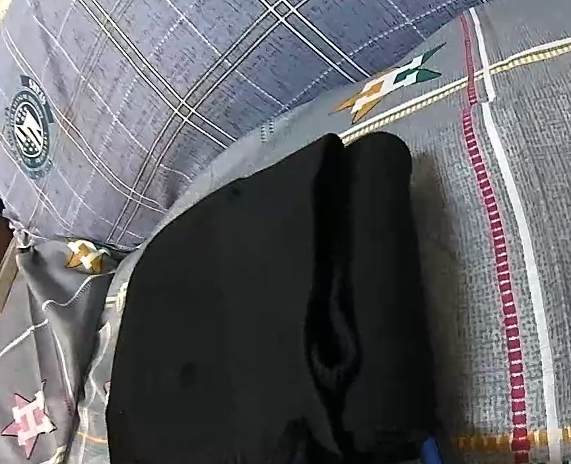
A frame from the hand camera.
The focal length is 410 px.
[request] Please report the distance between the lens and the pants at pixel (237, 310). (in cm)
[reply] About 14.1 centimetres
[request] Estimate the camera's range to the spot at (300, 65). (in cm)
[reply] About 39.0 centimetres
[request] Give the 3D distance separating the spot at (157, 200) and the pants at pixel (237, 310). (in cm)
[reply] About 43.9 centimetres
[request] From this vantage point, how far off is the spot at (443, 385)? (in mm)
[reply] About 120 millimetres
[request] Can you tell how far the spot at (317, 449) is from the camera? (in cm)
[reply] About 9.8 centimetres
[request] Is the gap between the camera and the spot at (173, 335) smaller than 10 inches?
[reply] Yes
